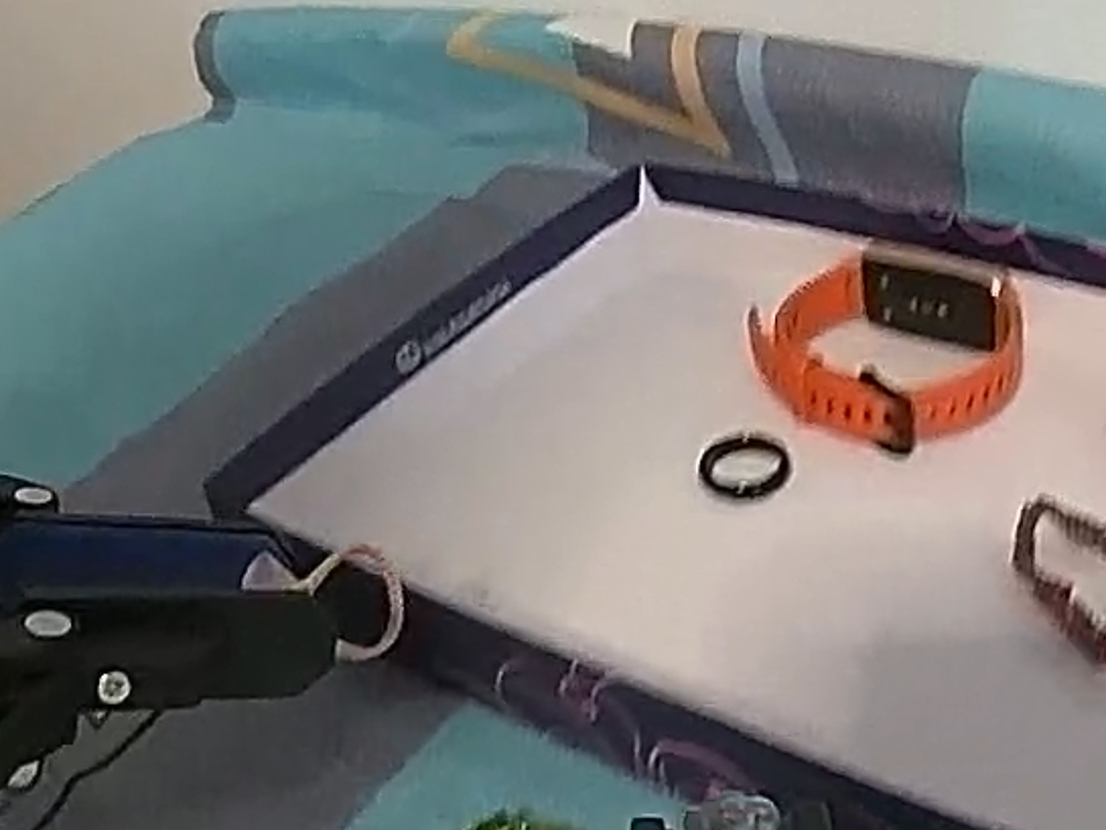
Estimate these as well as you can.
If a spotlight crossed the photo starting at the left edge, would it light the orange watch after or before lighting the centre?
after
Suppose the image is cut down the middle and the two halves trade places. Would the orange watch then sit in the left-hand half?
yes
